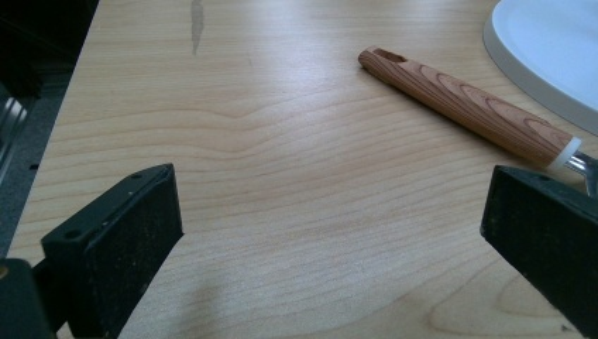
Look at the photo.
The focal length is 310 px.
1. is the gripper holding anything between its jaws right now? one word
No
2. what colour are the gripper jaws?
black
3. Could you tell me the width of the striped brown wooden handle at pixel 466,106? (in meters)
0.019 metres
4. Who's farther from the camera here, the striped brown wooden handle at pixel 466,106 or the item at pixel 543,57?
the item at pixel 543,57
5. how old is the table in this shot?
Can't tell the table's age from a photo.
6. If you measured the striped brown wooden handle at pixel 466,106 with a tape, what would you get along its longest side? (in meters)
0.119 metres
